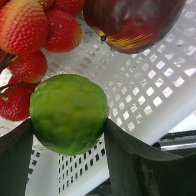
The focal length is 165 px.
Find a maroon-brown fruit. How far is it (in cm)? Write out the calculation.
Location: (130, 23)
Edges: (90, 27), (172, 27)
Size in pixels = 172 - 90 = 82 px
Physical size ≈ 6.3 cm
Distance = focal length · physical size / size in pixels = 165 · 6.3 / 82 = 12.7 cm
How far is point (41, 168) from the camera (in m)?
0.25
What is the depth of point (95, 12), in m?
0.12
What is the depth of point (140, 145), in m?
0.09
